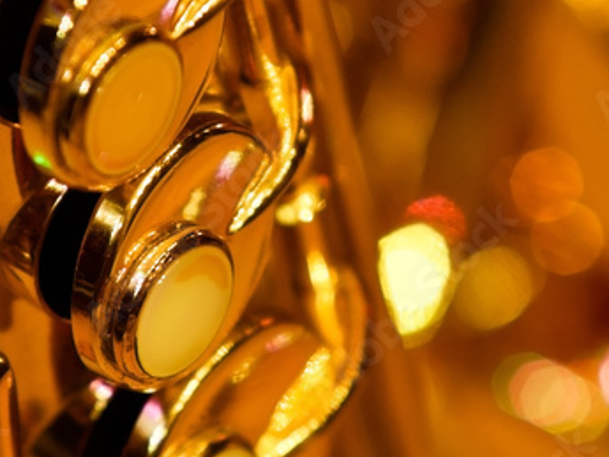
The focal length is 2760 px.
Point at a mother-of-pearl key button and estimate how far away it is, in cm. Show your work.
Location: (184, 309)
Opposite edges: (149, 376), (218, 244)
Apparent span = sqrt((218 - 149)**2 + (376 - 244)**2) = 149 px
Actual span ~ 1.4 cm
Distance from the camera = focal length * actual span / apparent span = 2760 * 1.4 / 149 = 25.9 cm
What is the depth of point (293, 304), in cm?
29.3
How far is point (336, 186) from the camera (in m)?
0.296
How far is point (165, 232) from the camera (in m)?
0.263
